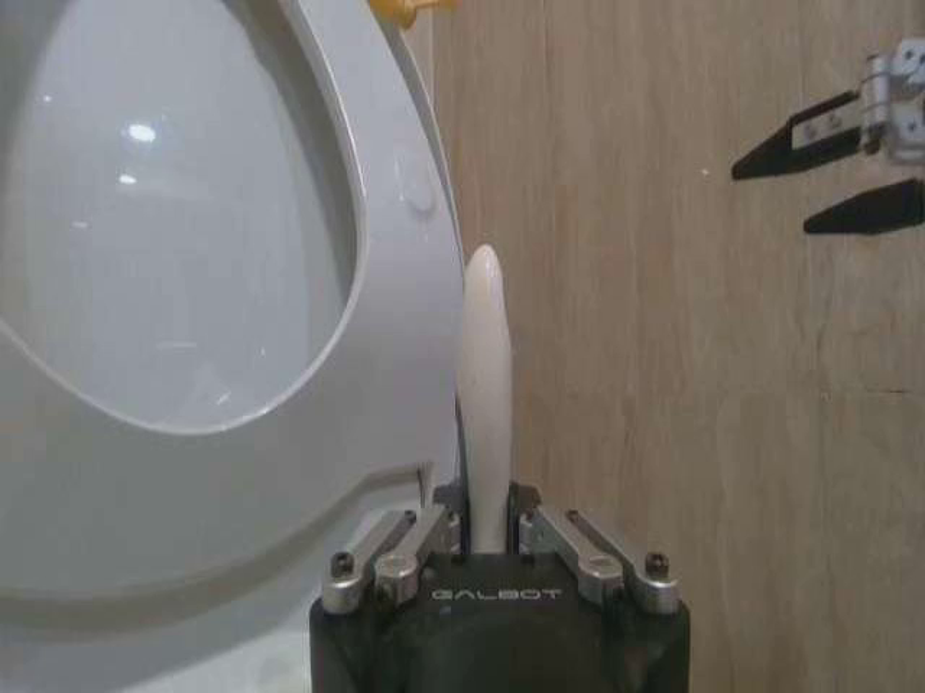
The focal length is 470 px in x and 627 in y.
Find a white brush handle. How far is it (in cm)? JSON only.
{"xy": [482, 399], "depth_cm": 16.7}
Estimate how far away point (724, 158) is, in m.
0.52
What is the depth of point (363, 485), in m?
0.31
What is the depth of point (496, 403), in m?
0.17
